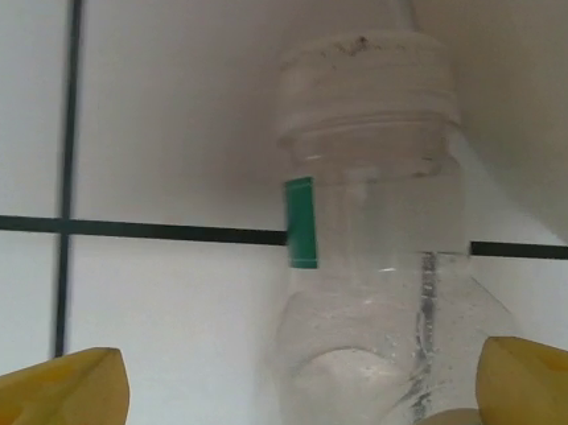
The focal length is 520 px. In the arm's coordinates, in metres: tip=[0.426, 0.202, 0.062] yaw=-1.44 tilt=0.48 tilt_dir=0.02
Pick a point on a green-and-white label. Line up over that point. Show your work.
Green-and-white label: at (303, 244)
Spot straight below the gripper: (288, 310)
Error right in the picture ≈ 0.003 m
Error up in the picture ≈ 0.021 m
Picture right, in the arm's axes = (cos(yaw), sin(yaw)) = (cos(-1.44), sin(-1.44)) = (0.130, -0.991)
Picture up, in the arm's axes = (-sin(yaw), cos(yaw)) = (0.991, 0.130)
Move = error right × picture right + error up × picture up = 0.003 × (0.130, -0.991) + 0.021 × (0.991, 0.130) = (0.021, 0.000) m
Goal = tip + move = (0.426, 0.202) + (0.021, 0.000) = (0.447, 0.202) m
Length of the move = √(0.021² + 0.000²) = 0.021 m
Lined up to begin with (within 0.02 m)? 0.021 ≥ 0.02, so no
